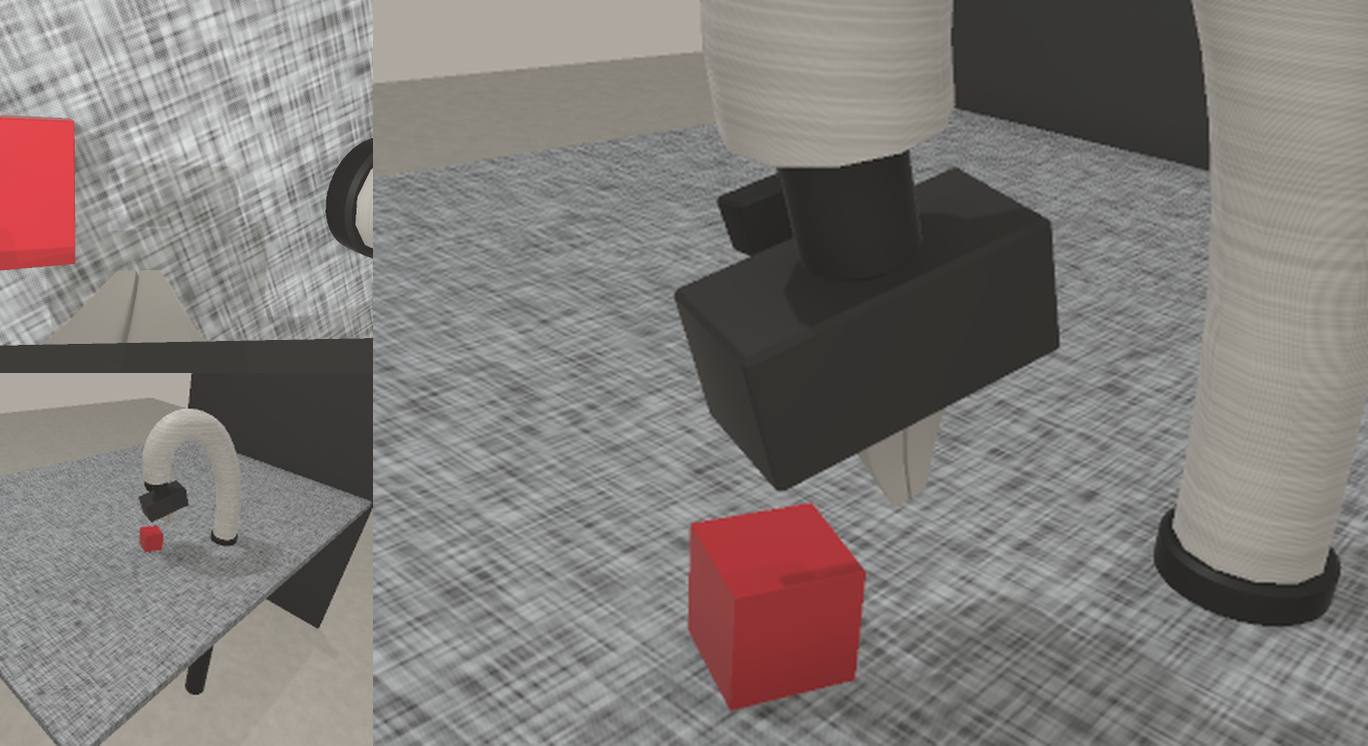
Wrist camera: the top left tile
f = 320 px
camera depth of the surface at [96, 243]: 18.6 cm
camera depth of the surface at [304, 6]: 20.3 cm
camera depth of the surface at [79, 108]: 16.7 cm
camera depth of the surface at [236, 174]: 21.1 cm
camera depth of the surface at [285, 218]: 23.4 cm
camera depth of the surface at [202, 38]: 18.4 cm
